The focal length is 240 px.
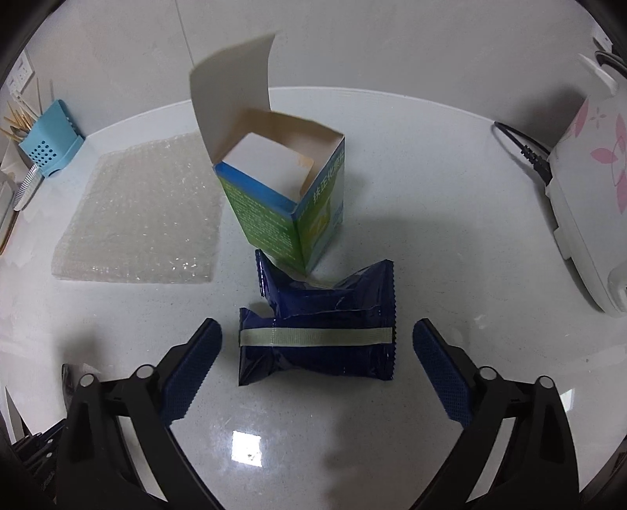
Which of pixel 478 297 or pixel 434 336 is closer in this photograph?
pixel 434 336

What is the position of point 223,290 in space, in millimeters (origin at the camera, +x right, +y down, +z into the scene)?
(-62, 22, 146)

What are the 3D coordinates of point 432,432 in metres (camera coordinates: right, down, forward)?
(0.069, 0.108, 0.106)

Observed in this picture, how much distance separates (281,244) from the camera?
117mm

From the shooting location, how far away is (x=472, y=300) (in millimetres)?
140

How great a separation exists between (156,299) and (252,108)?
141 millimetres

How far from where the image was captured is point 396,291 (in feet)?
0.476

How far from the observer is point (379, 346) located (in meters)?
0.120

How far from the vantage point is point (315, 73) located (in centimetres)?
23.0

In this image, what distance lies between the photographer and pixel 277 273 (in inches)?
4.65

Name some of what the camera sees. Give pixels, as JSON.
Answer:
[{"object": "white flower-patterned appliance", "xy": [587, 204]}]

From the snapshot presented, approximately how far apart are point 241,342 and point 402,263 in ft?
0.360

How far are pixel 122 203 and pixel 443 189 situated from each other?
30.5cm

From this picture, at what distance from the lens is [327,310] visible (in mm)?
112

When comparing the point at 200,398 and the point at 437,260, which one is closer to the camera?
the point at 200,398

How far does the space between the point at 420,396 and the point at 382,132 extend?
224 millimetres

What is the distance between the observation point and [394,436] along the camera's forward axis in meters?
0.107
